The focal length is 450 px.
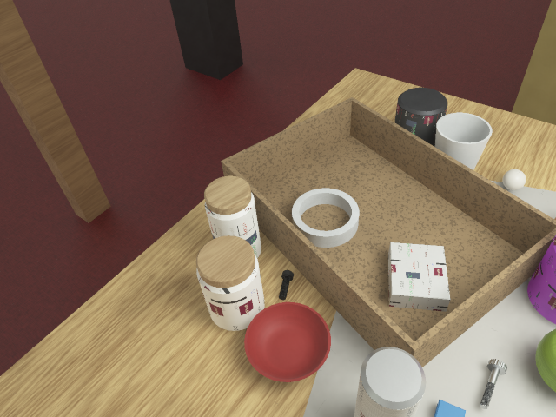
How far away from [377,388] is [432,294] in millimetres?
209

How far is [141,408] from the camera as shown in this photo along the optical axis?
0.503 m

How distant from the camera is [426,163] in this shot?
68.4cm

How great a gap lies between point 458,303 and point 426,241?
0.102 metres

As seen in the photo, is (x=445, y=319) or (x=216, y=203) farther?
(x=216, y=203)

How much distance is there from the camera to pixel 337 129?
2.571 feet

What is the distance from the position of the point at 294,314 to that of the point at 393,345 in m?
0.128

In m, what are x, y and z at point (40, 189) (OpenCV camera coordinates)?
(-1.044, -0.082, 1.986)

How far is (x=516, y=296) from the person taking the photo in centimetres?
56.6

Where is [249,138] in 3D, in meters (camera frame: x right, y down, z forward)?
(-0.134, -0.331, 2.139)

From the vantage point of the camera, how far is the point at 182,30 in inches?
96.95

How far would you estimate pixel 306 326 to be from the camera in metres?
0.548

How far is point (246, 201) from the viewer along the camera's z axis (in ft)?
1.811

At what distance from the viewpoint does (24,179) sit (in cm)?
204.3

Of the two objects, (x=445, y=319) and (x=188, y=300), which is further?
(x=188, y=300)

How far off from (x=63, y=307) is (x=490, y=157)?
55.62 inches
